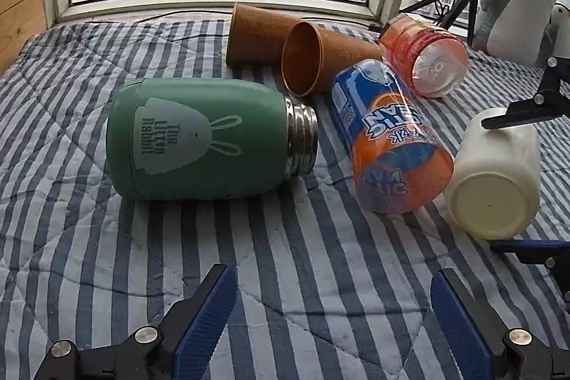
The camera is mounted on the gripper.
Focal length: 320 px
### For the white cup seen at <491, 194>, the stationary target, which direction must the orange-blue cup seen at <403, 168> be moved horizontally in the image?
right

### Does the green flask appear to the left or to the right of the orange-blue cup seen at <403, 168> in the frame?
left

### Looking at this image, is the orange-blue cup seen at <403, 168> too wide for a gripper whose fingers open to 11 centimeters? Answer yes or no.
no

